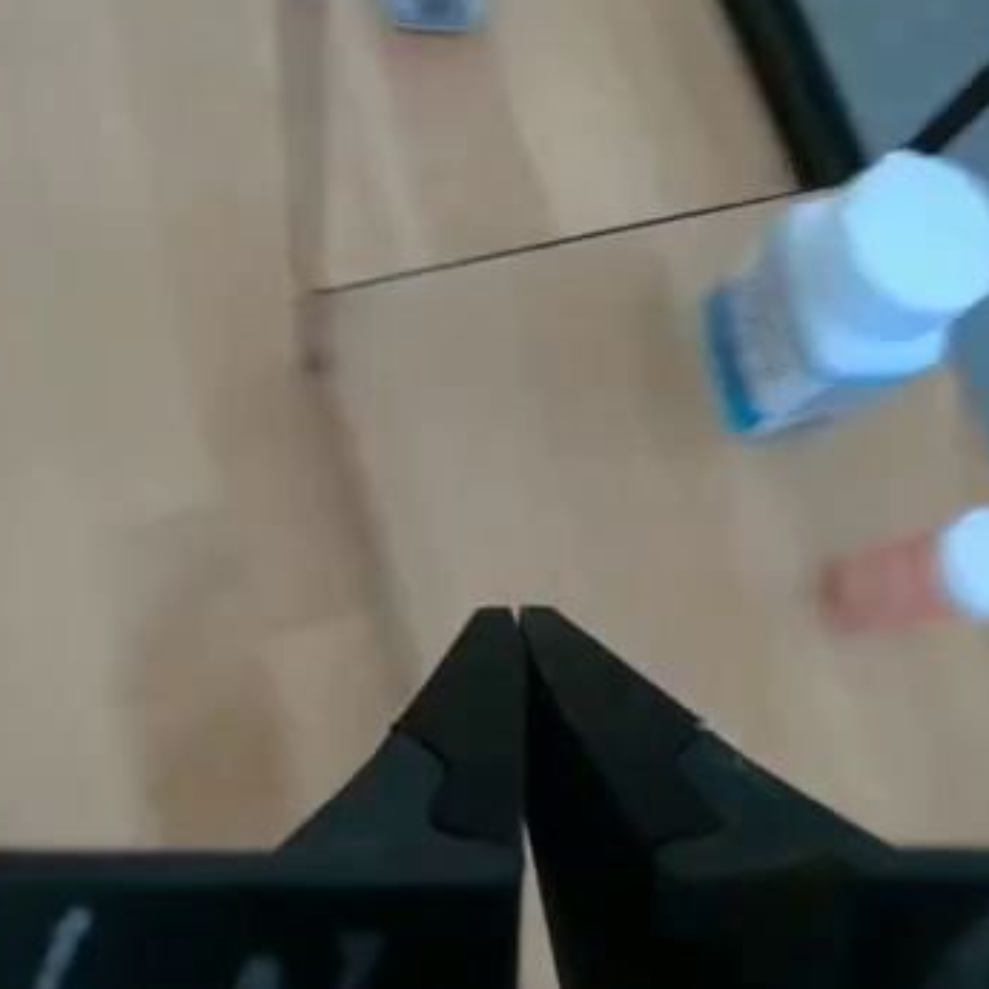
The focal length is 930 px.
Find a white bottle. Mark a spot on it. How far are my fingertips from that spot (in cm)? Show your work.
Where the fingertips would meet: pixel (508, 643), depth ≈ 10.9 cm
White bottle: pixel (852, 276), depth ≈ 21.1 cm
Forward = object depth - fingertip depth = 21.1 - 10.9 = 10.2 cm
Right of the fingertips ≈ 8.9 cm
Down from the fingertips ≈ -6.7 cm
Straight-line distance = sqrt(forward^2 + right^2 + down^2) = sqrt(10.2^2 + 8.9^2 + (-6.7)^2) = 15.1 cm
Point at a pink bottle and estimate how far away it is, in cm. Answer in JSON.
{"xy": [941, 571], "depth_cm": 21.8}
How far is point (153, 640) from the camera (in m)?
0.295
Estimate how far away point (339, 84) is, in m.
0.348
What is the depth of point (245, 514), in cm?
30.7
